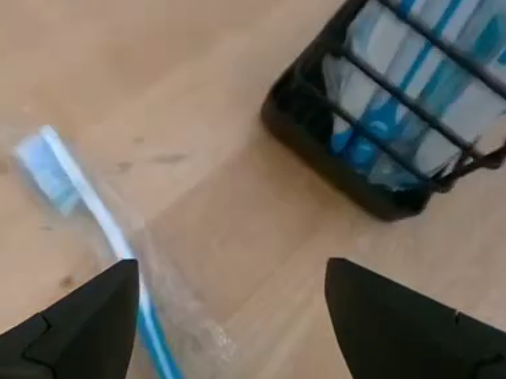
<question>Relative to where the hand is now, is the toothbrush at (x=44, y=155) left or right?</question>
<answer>left</answer>
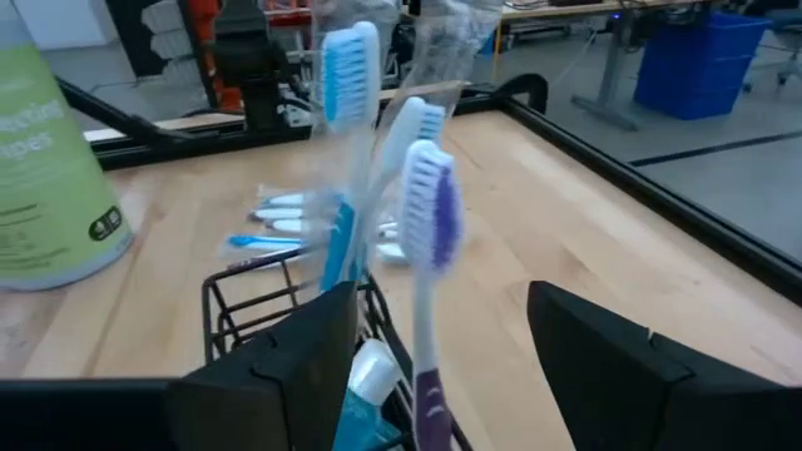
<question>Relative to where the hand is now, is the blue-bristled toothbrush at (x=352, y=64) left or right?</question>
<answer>left</answer>
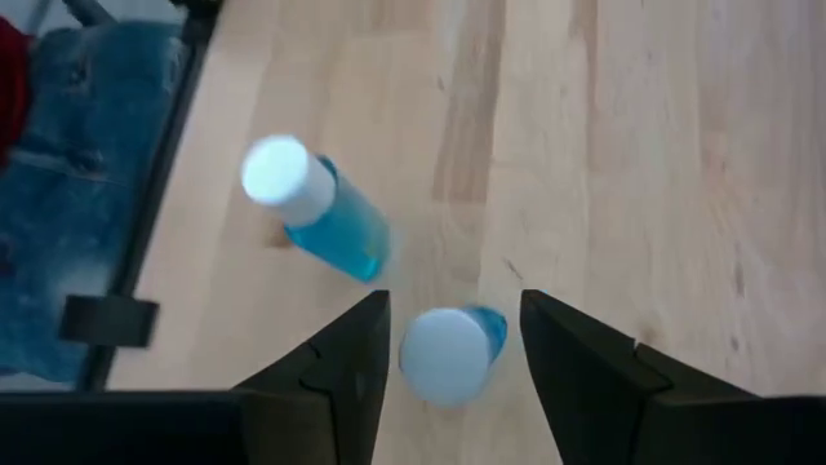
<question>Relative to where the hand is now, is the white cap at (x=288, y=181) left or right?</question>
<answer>left</answer>
